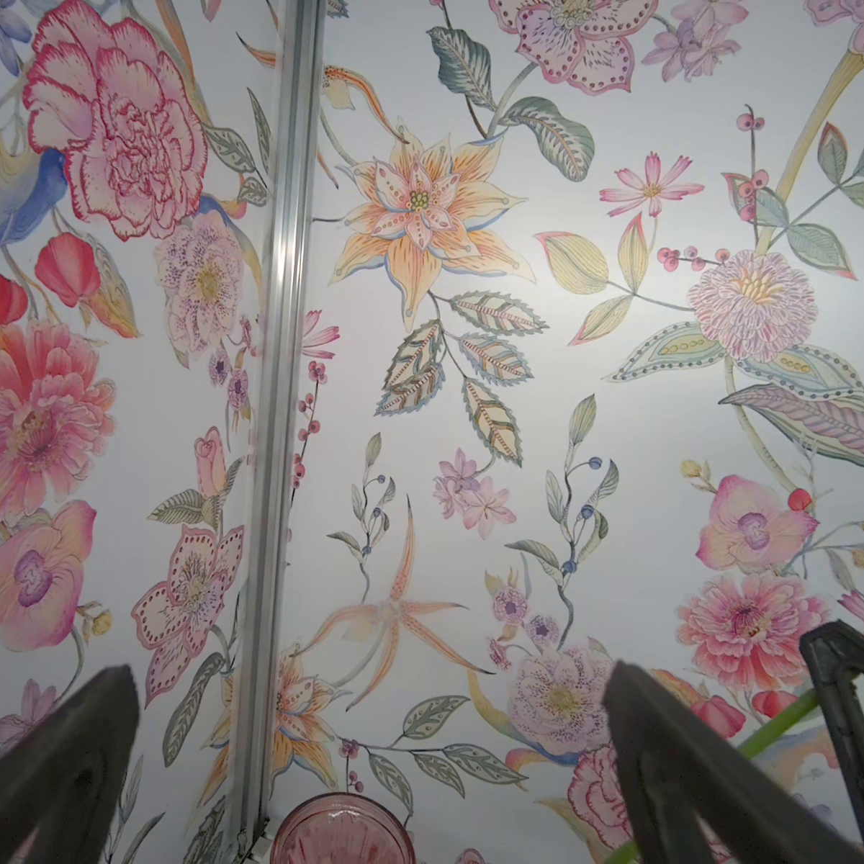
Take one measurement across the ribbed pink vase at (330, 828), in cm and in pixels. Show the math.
Physical span ≈ 8.8 cm
Edge pixels: (280, 828), (403, 828)
Apparent span = 403 - 280 = 123 px
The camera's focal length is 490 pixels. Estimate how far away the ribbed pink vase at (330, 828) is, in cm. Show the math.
Depth = focal length · physical span / apparent span = 490 · 8.8 / 123 = 35.1 cm
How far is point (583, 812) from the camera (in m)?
0.51
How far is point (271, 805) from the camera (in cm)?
63.0
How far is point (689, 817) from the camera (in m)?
0.08
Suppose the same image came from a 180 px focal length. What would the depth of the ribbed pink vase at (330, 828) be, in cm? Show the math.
Depth = focal length · physical span / apparent span = 180 · 8.8 / 123 = 12.9 cm
